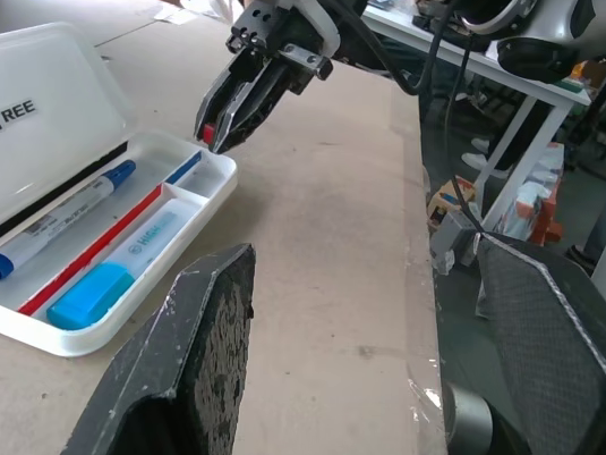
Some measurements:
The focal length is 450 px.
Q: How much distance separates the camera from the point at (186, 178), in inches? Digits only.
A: 12.8
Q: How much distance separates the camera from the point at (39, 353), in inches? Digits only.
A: 8.2
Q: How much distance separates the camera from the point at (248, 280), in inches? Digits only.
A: 3.8
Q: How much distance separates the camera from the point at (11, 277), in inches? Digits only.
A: 9.2
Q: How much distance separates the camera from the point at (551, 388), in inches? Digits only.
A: 2.7
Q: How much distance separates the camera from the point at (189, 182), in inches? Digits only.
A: 12.7
